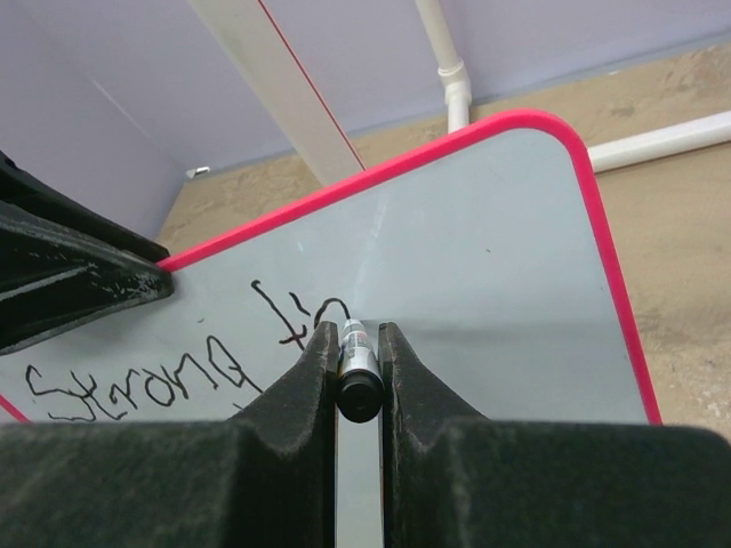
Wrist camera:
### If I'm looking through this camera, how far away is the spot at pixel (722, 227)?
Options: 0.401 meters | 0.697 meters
0.401 meters

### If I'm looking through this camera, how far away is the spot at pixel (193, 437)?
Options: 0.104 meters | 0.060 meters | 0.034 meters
0.034 meters

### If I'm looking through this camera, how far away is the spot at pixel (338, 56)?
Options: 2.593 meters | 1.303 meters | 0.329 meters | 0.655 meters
0.655 meters

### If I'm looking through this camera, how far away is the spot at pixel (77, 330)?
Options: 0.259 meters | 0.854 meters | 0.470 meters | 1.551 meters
0.259 meters

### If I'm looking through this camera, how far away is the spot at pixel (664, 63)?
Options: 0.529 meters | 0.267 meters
0.529 meters

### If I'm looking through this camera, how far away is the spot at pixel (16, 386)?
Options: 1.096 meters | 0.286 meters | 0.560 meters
0.286 meters

